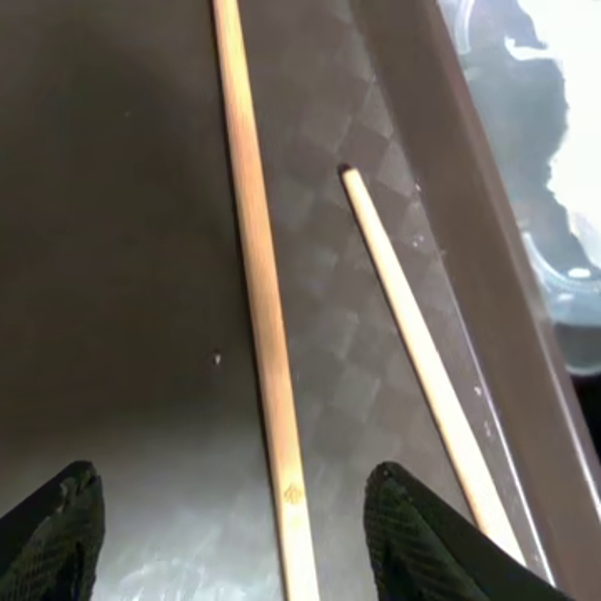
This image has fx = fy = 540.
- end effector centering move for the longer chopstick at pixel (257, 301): 8 millimetres right, 12 millimetres up
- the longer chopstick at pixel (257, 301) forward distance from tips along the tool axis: 52 millimetres
